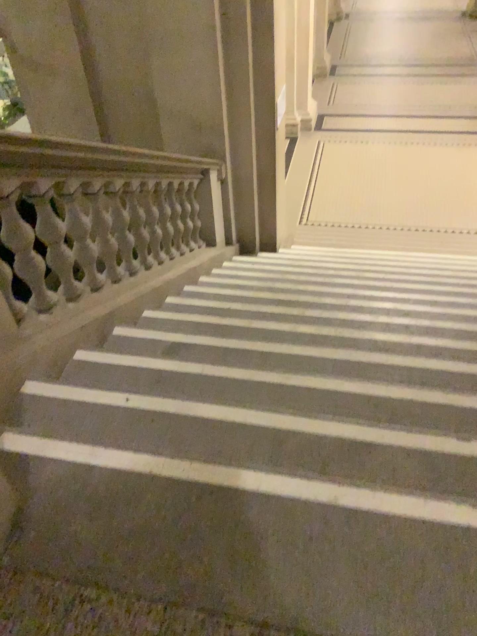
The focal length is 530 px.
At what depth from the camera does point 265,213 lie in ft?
16.3

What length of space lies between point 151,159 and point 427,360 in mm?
1747

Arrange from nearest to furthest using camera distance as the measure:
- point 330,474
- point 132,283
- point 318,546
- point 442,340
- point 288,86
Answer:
1. point 318,546
2. point 330,474
3. point 442,340
4. point 132,283
5. point 288,86

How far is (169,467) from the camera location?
1338mm

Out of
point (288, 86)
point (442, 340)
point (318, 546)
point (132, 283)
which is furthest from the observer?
point (288, 86)

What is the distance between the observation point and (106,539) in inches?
48.3

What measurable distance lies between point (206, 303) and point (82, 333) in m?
1.02

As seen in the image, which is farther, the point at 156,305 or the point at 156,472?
the point at 156,305

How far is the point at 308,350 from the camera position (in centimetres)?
237

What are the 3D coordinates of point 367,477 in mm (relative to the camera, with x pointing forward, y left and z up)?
(1388, -343, -437)

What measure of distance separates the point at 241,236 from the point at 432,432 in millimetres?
3495

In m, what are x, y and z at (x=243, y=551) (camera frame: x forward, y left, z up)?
(1.19, -0.01, -0.54)

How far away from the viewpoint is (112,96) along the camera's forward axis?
4297 mm

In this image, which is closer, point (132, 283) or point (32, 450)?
point (32, 450)

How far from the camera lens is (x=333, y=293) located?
3451 millimetres

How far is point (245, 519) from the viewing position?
4.07 feet

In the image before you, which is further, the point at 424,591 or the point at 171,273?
the point at 171,273

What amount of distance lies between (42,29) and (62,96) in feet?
1.60

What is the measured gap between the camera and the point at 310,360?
2248 millimetres

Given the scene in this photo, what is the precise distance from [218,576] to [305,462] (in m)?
0.36

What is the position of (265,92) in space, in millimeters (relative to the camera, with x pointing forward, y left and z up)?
(4336, -234, 1805)

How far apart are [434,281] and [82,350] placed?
278 centimetres

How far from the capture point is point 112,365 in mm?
2084
